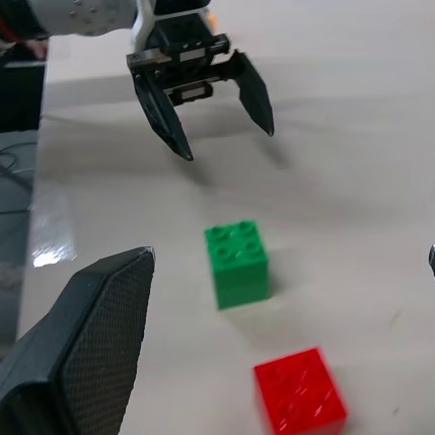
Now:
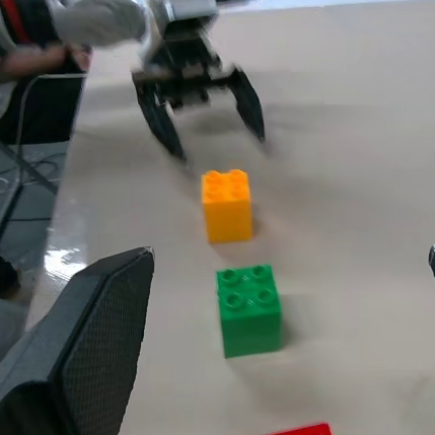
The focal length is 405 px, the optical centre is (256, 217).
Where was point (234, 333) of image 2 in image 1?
[226, 284]
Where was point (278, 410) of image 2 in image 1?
[271, 348]
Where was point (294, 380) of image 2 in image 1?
[283, 322]
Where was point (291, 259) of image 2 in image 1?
[271, 217]
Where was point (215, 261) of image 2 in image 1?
[199, 224]
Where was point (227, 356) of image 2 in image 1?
[221, 307]
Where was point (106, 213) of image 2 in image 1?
[87, 188]
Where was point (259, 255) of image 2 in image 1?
[240, 216]
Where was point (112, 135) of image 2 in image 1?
[82, 113]
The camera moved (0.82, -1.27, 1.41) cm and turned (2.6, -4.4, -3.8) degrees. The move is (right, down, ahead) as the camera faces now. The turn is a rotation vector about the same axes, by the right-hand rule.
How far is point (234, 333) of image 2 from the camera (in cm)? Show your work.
Same point in image 1: (226, 284)
Lens distortion: small
With the camera's turn undone = (226, 284) rotated by (-2.6, 4.4, 3.8) degrees = (252, 302)
Parallax in y = 302 - 333 = -31 px
Pixels from centre = 302 - 217 = 85 px
Depth = (focal length * move down - pixels from centre * move ahead) / parallax = (405 * (-1.27) - 85 * 1.41) / (-31) = (-514.35 - 119.85) / (-31) = -634.2 / (-31) = 20.5 cm
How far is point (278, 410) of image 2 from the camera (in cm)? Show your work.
Same point in image 1: (271, 348)
Lens distortion: small
With the camera's turn undone = (271, 348) rotated by (-2.6, 4.4, 3.8) degrees = (293, 371)
Parallax in y = 371 - 410 = -39 px
Pixels from centre = 371 - 217 = 154 px
Depth = (focal length * move down - pixels from centre * move ahead) / parallax = (405 * (-1.27) - 154 * 1.41) / (-39) = (-514.35 - 217.14) / (-39) = -731.49 / (-39) = 18.8 cm
